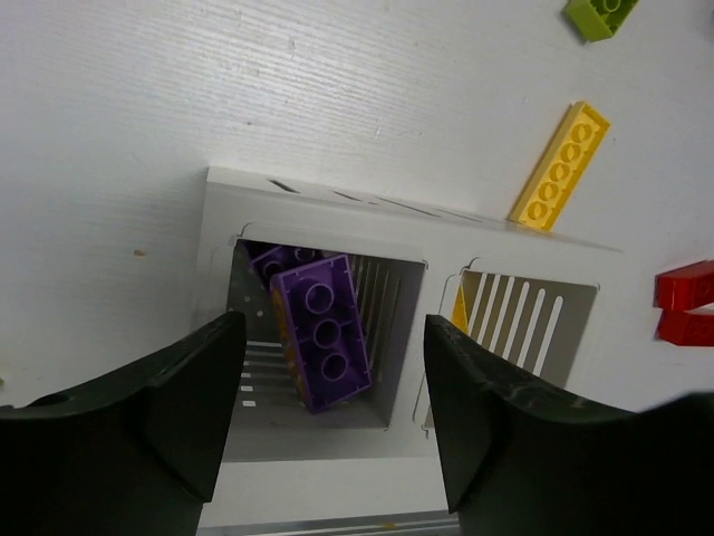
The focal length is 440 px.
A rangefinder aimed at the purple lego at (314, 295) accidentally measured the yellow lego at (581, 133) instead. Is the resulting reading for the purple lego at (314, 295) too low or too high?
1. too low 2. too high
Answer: 2. too high
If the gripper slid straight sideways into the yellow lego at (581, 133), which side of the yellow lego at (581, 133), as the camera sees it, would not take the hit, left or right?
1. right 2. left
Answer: 1. right
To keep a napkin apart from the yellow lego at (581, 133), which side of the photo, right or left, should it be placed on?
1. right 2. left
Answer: 2. left
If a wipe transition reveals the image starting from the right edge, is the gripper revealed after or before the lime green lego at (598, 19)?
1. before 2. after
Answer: 2. after
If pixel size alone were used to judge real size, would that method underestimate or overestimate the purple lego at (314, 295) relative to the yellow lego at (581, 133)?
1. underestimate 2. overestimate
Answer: 2. overestimate
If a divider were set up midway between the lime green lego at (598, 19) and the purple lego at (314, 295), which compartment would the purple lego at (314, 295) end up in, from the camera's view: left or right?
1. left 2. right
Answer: 1. left
